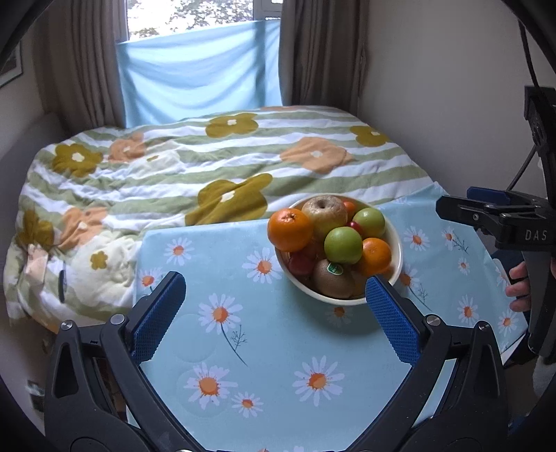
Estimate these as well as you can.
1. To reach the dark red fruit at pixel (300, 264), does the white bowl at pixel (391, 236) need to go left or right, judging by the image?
left
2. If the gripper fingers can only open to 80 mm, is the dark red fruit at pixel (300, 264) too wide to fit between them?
No.
